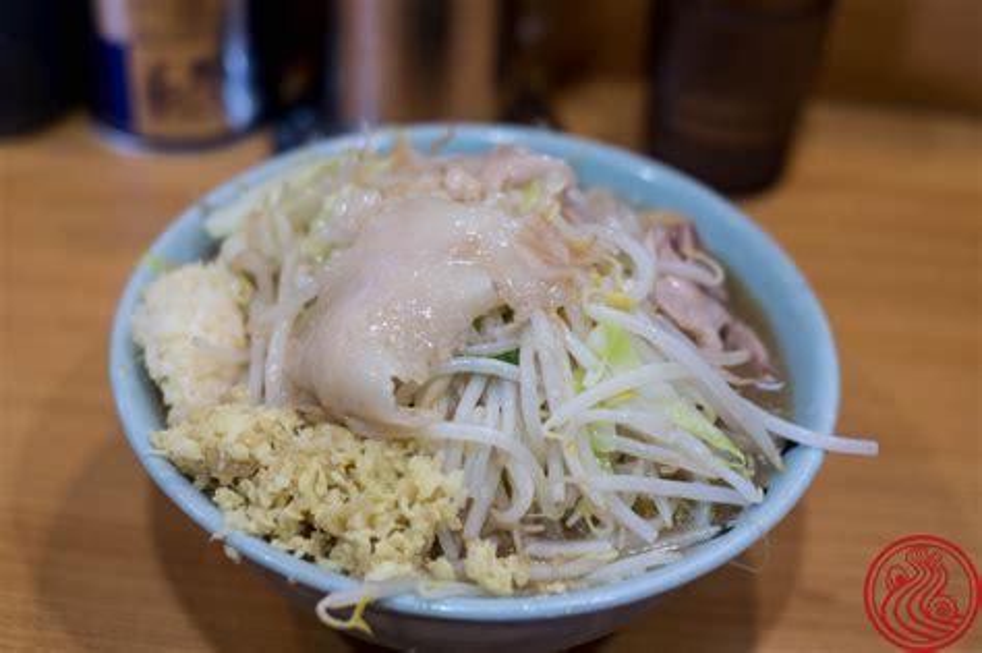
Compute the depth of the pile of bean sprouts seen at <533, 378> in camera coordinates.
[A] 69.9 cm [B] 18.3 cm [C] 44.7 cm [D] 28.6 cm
[C] 44.7 cm
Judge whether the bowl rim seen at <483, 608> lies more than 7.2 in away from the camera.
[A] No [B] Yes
[B] Yes
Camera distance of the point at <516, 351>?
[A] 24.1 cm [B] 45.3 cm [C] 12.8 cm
[B] 45.3 cm
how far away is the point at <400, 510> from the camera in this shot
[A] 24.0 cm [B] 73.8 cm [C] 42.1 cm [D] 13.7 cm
[C] 42.1 cm
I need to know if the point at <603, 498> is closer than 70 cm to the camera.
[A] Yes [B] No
[A] Yes
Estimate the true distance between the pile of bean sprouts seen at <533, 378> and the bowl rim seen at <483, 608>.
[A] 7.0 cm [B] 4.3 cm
[A] 7.0 cm
